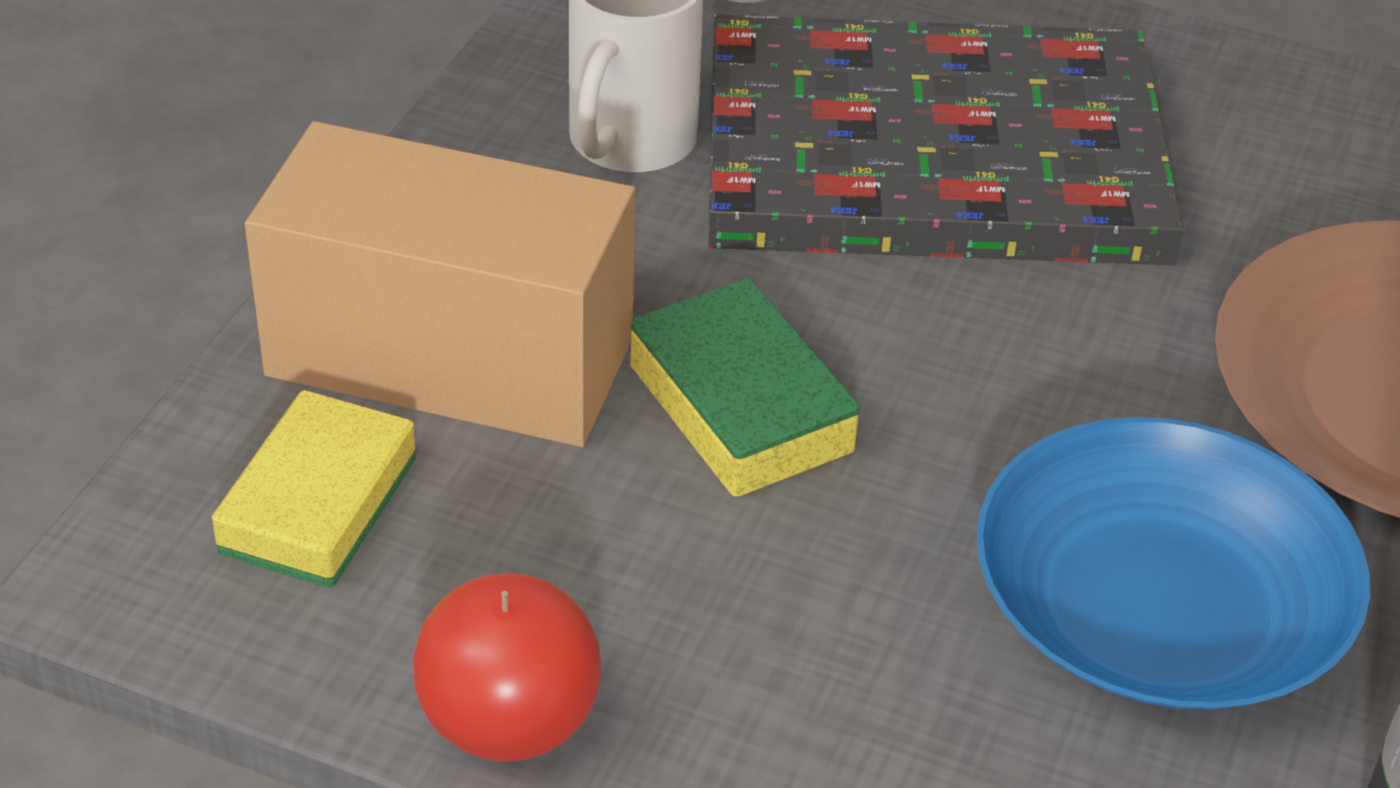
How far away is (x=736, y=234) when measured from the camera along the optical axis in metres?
1.24

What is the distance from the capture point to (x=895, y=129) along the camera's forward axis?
4.226ft

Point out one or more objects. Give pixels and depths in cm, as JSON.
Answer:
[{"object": "mug", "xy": [634, 81], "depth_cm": 125.2}, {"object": "sponge", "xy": [315, 489], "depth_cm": 107.7}]

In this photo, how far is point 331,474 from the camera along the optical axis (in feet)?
3.56

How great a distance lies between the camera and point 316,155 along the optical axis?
1136mm

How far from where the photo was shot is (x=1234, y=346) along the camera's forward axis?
117.6cm

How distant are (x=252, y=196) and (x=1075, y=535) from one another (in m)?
1.41

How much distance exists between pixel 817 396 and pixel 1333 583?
252 mm

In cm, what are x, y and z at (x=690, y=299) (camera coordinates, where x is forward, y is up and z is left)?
(117.2, 4.7, 0.5)

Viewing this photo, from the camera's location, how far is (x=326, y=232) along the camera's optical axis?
109.5cm

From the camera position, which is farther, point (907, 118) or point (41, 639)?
point (907, 118)

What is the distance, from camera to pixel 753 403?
1120 mm

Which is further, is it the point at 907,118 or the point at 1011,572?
the point at 907,118

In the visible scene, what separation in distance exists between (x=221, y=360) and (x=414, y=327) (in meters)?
0.12

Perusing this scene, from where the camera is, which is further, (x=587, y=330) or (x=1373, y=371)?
(x=1373, y=371)

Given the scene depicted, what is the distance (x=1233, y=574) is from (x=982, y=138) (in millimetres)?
311

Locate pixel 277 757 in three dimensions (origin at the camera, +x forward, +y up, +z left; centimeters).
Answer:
(101.3, -15.6, 18.1)

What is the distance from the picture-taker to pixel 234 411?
114.9cm
